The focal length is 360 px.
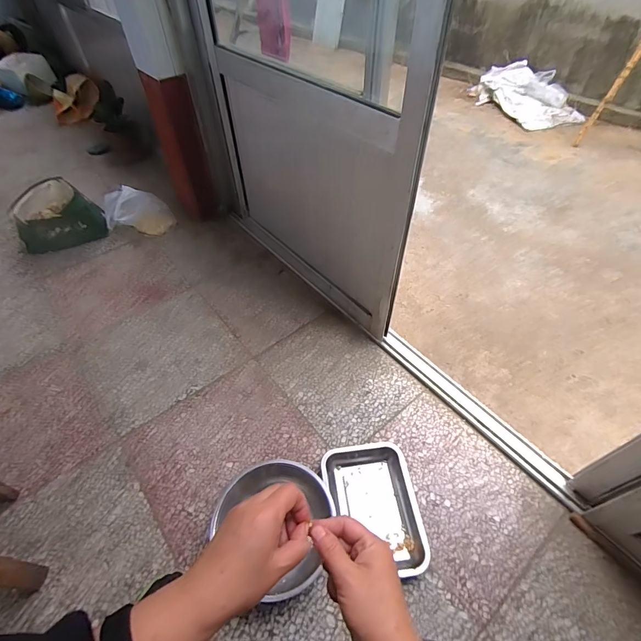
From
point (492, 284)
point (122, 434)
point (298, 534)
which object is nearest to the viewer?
point (298, 534)

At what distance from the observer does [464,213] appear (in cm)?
188.8

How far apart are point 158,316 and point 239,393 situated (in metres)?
0.428

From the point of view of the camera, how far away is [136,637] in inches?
10.31

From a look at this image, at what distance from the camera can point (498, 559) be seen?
750 millimetres

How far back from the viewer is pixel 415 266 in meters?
1.559

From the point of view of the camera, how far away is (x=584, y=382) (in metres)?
1.188

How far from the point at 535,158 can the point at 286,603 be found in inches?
103.25

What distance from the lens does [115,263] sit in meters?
1.395

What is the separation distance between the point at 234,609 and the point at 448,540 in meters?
0.634

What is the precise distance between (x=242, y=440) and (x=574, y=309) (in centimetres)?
133.1

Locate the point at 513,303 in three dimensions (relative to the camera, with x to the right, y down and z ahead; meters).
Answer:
(0.758, -0.068, 1.410)

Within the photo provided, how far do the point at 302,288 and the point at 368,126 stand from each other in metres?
0.631

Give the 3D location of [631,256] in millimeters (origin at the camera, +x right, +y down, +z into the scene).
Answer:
(1425, -292, 1642)

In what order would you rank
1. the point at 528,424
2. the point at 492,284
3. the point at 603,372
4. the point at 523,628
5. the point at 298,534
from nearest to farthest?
the point at 298,534 < the point at 523,628 < the point at 528,424 < the point at 603,372 < the point at 492,284

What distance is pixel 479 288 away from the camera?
4.838 ft

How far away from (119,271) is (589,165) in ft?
8.713

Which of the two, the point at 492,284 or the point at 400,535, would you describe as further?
the point at 492,284

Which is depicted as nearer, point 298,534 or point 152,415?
point 298,534

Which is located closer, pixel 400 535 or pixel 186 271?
pixel 400 535

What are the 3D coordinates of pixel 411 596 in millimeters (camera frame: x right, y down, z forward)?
(178, 541, 704)

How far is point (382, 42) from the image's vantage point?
0.643 meters

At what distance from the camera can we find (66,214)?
57.51 inches
